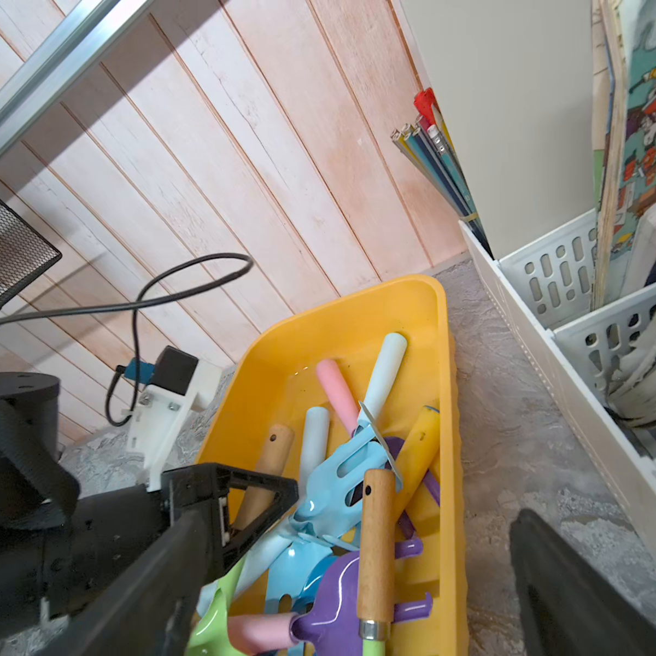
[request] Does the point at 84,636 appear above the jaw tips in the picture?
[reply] no
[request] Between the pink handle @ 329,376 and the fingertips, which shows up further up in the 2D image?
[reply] the pink handle @ 329,376
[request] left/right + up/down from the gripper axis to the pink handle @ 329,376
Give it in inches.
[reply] left 1.5 and down 5.4
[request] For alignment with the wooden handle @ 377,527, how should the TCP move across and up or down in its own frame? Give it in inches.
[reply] right 0.4 and down 5.2
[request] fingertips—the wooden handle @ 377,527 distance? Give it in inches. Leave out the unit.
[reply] 6.5
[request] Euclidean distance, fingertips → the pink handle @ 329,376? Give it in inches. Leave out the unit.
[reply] 11.9
